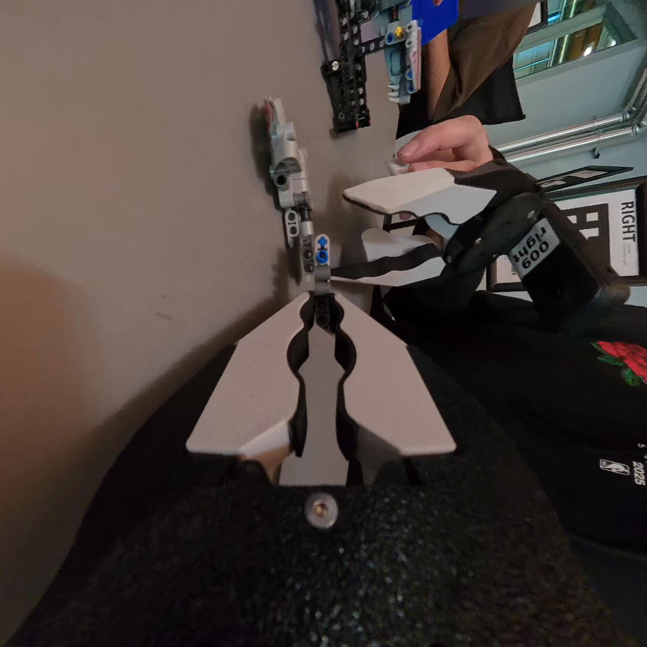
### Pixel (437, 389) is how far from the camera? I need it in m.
0.080 metres

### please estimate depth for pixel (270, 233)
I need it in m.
0.157 metres

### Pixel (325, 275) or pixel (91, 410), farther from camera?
pixel (325, 275)

